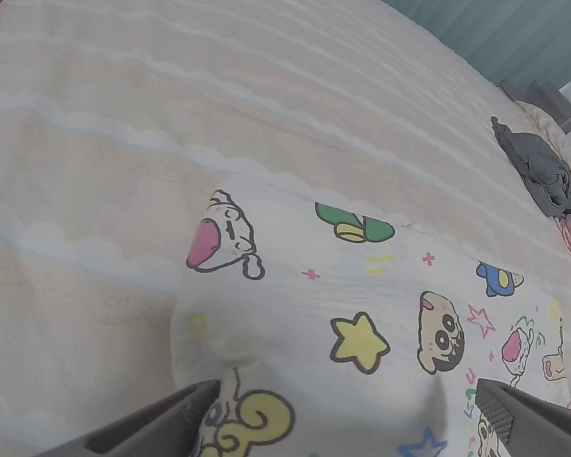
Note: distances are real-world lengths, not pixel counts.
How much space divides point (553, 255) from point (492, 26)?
1.44 meters

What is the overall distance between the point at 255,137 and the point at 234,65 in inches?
3.66

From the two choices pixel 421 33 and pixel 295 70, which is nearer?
pixel 295 70

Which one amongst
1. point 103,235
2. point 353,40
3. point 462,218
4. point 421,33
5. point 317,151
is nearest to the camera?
point 103,235

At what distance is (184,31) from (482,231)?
0.36 metres

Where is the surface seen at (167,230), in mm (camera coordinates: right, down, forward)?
(-59, 0, 133)

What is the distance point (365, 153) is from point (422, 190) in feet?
0.21

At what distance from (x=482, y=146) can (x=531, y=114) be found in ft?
3.71

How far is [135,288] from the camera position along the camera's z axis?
0.11m

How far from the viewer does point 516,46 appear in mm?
1018

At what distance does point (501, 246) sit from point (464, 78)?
2.239 feet

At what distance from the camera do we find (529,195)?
0.39 metres

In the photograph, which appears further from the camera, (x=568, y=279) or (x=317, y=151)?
(x=568, y=279)

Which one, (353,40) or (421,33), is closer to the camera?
(353,40)

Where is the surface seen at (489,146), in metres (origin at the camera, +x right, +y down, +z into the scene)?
(0.366, -0.163, 0.401)

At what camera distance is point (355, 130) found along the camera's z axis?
23.7cm

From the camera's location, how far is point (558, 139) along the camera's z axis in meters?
0.82

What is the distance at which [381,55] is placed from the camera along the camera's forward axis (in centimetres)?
39.2

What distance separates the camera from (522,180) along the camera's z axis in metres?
0.41

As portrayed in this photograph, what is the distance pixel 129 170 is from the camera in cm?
14.3

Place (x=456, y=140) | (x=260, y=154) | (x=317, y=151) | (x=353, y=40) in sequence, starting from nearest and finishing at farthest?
(x=260, y=154) → (x=317, y=151) → (x=456, y=140) → (x=353, y=40)

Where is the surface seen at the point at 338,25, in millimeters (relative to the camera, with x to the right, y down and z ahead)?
(72, -344, 395)

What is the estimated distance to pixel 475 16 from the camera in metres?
0.96
